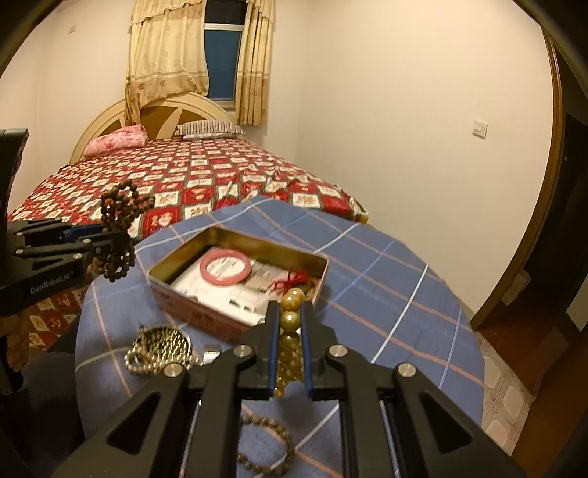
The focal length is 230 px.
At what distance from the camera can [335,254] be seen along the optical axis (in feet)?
1.322

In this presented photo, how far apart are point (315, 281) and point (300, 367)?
224mm

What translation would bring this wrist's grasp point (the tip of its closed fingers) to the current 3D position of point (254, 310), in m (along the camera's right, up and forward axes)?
(-0.043, -0.039, 0.148)

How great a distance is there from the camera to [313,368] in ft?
0.220

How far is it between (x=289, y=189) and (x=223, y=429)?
2.139ft

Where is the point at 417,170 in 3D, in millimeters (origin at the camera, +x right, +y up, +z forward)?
(843, 521, 1208)

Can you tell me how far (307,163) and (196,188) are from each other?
200.3cm

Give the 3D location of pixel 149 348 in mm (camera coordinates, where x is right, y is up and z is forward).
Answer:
(-151, -107, 197)

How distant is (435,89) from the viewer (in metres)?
0.883

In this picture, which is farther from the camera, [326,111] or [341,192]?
[326,111]

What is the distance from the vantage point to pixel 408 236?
4.595 ft

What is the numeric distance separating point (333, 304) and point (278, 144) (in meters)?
2.548

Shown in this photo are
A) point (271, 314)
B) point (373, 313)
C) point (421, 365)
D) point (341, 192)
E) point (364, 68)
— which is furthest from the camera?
point (364, 68)

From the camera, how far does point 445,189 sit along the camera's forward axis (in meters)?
1.058

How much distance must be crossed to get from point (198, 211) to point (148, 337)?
0.364m

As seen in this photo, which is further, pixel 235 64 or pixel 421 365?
pixel 235 64

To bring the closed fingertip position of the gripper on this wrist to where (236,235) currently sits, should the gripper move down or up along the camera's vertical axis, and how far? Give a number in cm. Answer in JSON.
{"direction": "up", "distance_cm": 6.1}

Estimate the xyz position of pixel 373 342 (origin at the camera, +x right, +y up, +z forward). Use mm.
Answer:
(107, -113, 248)

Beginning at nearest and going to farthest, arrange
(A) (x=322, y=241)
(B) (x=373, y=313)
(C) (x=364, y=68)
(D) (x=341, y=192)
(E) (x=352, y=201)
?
(B) (x=373, y=313), (A) (x=322, y=241), (E) (x=352, y=201), (D) (x=341, y=192), (C) (x=364, y=68)

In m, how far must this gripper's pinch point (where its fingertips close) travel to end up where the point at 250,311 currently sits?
0.158

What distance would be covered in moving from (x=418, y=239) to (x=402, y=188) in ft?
1.208

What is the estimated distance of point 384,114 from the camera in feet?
4.306

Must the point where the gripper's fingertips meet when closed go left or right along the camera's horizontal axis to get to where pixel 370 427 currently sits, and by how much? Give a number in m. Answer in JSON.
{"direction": "right", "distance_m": 0.019}

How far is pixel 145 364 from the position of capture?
0.579ft

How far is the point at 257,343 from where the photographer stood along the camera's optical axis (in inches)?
3.09

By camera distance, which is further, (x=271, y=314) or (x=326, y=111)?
(x=326, y=111)

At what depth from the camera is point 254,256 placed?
36.0cm
